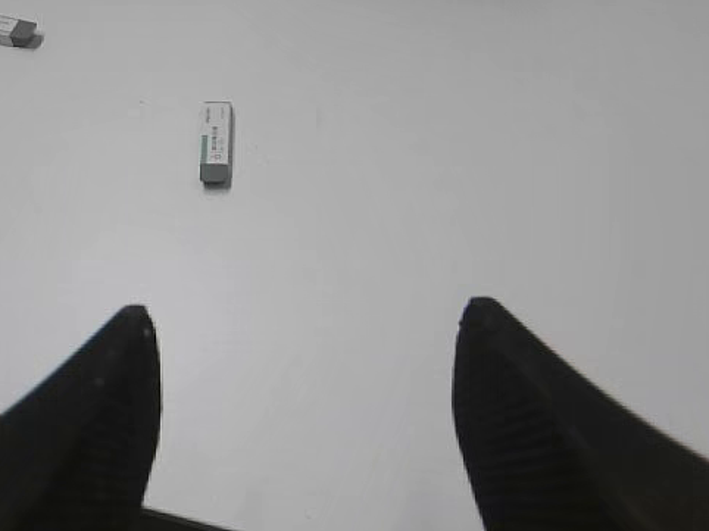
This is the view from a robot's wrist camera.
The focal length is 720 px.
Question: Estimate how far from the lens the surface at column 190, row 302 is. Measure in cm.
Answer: In this image, the depth of the surface at column 190, row 302 is roughly 35.4 centimetres.

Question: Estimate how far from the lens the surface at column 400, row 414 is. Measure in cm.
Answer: In this image, the depth of the surface at column 400, row 414 is roughly 33.6 centimetres.

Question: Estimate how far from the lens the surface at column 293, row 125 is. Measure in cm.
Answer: In this image, the depth of the surface at column 293, row 125 is roughly 41.4 centimetres.

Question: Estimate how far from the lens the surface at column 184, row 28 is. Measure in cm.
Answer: In this image, the depth of the surface at column 184, row 28 is roughly 44.5 centimetres.

